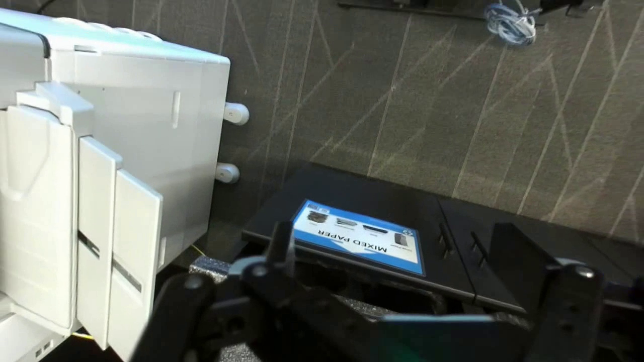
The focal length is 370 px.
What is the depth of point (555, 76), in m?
1.154
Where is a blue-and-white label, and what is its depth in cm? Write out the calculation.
Pixel: (336, 229)
Endpoints: (295, 217), (418, 252)
Span in pixels = sqrt((418 - 295)**2 + (252 - 217)**2) = 128 px
Physical span ~ 27.8 cm
Distance from the camera = focal length * physical span / span in pixels = 370 * 27.8 / 128 = 80.4 cm
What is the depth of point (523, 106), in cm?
119.5
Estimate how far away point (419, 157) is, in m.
1.300
